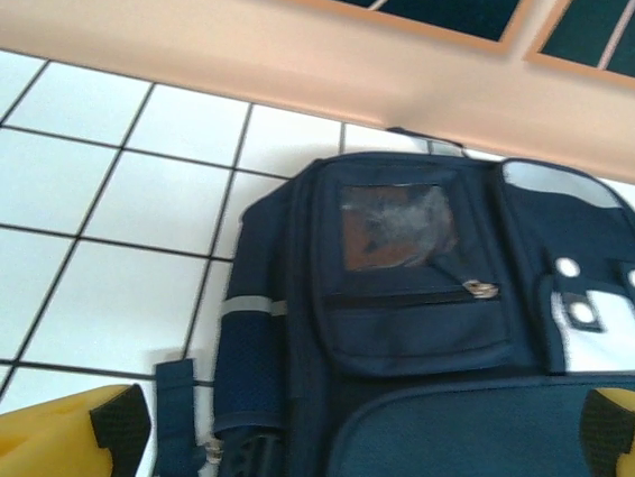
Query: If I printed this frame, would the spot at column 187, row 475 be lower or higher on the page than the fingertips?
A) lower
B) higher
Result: A
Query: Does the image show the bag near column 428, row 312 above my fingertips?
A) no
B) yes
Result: B
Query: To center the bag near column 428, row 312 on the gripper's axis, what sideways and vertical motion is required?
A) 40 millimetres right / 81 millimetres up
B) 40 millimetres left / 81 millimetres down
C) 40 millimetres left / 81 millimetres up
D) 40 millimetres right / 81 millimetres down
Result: D
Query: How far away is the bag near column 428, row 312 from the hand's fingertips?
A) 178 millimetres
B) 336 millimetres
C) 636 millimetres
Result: A
